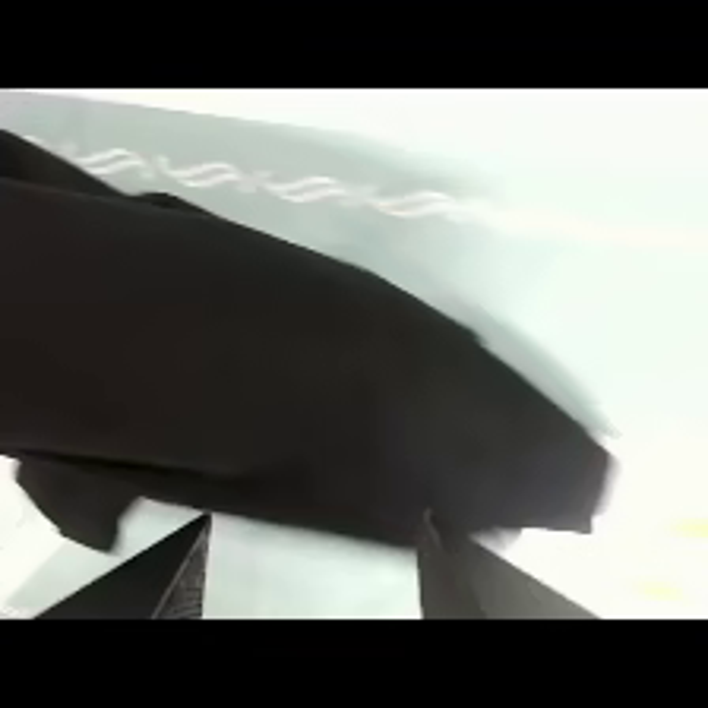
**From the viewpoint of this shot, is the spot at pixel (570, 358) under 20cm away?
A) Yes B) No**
B) No

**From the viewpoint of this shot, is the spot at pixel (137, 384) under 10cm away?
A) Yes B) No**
B) No

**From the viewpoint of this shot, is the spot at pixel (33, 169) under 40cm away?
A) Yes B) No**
A) Yes

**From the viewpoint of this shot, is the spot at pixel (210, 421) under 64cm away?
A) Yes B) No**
A) Yes

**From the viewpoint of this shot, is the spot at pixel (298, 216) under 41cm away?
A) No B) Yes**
B) Yes

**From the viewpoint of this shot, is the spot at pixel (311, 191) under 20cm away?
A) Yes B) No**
B) No

